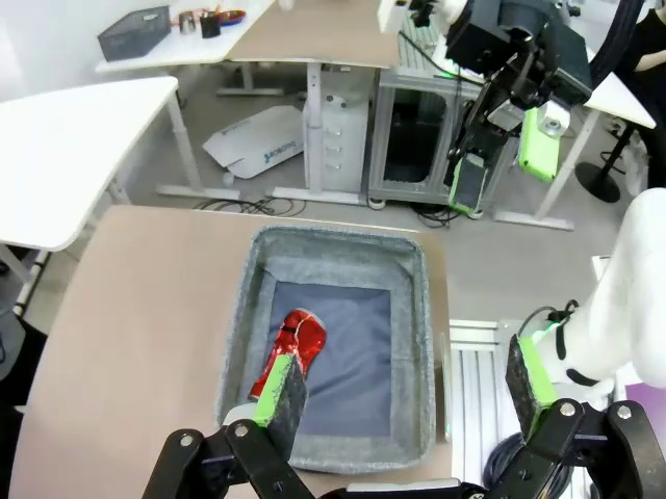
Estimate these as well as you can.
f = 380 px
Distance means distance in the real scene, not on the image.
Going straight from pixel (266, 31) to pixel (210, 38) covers 23.1 cm.
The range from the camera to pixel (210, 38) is 126.9 cm.
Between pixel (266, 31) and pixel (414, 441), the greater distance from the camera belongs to pixel (266, 31).
